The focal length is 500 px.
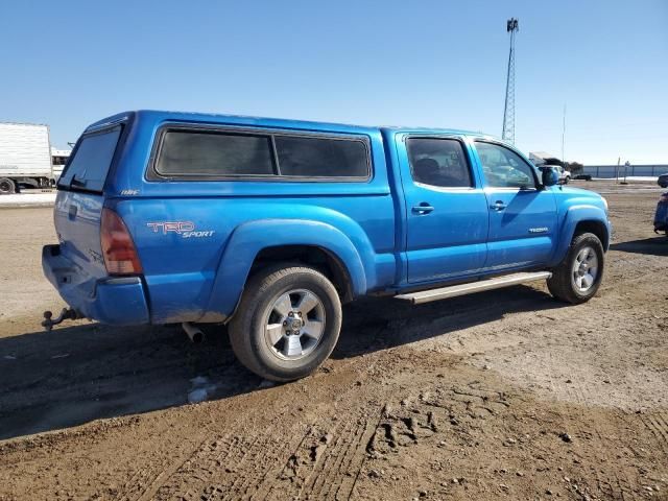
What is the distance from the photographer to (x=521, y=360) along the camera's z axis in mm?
4352

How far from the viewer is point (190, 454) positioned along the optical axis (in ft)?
9.65

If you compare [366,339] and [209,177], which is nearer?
[209,177]

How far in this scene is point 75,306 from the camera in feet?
12.0

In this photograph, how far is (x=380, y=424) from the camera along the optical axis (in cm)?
326

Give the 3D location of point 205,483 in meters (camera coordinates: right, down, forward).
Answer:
(-0.69, 1.25, 2.66)

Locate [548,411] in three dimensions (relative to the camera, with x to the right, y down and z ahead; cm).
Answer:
(148, 111, 342)

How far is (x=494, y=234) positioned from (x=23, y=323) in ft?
16.9

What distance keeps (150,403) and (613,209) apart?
19653 mm

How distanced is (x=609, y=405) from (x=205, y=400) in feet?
9.51

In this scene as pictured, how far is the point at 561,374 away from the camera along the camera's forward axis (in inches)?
160

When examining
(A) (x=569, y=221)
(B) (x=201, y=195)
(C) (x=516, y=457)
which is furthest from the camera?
(A) (x=569, y=221)

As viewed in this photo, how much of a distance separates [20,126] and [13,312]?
96.3ft

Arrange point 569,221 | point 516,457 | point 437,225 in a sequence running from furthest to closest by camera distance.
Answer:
1. point 569,221
2. point 437,225
3. point 516,457

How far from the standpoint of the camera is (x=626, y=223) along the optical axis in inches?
565

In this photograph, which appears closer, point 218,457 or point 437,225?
point 218,457

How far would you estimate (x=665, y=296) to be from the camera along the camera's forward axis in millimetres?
6418

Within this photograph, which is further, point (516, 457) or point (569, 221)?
point (569, 221)

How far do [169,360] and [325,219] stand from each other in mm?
1875

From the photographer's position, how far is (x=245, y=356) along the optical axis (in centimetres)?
368

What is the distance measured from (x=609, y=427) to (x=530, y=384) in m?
0.69

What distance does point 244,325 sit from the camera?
3.65m

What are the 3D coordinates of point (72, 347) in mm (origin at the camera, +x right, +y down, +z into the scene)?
(-2457, 907, 4672)
